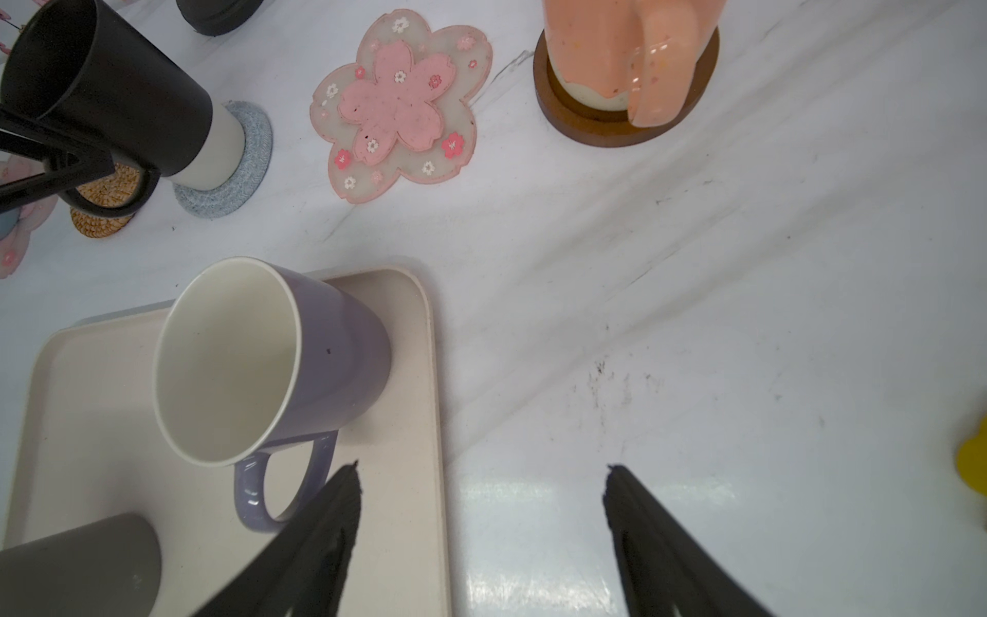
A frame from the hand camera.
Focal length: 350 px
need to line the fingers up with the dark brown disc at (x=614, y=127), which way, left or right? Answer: right
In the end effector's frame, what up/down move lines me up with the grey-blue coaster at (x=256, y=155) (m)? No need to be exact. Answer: up 0.05m
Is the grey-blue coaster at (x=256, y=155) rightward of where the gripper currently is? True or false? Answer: false
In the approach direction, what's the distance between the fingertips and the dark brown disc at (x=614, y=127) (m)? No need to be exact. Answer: about 0.17m
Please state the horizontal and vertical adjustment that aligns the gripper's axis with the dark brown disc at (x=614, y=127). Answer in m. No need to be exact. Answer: right 0.08m, then up 0.08m
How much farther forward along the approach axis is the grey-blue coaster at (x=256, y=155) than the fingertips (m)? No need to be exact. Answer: about 0.25m
